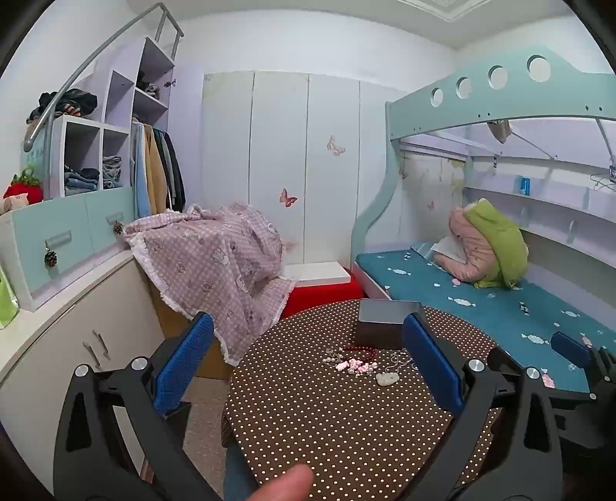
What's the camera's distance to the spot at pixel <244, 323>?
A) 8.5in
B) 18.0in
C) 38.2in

C

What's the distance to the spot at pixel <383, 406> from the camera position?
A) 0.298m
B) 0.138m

A

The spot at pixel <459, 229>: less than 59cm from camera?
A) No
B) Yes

A

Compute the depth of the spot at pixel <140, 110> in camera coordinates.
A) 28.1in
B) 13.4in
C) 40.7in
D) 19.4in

C

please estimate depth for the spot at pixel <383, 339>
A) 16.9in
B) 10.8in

A

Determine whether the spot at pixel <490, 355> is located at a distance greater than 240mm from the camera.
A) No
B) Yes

A

